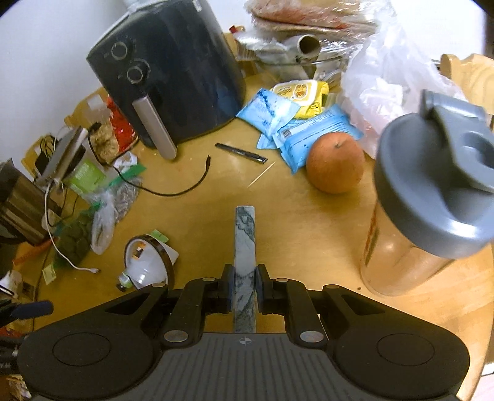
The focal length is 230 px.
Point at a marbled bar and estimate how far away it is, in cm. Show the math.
Location: (245, 246)
Edge pixels: (234, 269), (255, 269)
Span in the image = 255 - 234 = 21 px
True span ~ 1.2 cm
Distance = focal length * true span / span in the image = 230 * 1.2 / 21 = 13.1 cm
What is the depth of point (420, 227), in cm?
8.1
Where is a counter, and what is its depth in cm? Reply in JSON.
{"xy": [296, 221], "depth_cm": 29.2}
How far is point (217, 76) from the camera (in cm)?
37.0
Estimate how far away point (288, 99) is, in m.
0.368
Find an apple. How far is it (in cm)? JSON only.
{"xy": [336, 162], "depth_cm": 25.1}
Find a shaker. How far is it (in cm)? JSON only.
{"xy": [426, 198], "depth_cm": 7.8}
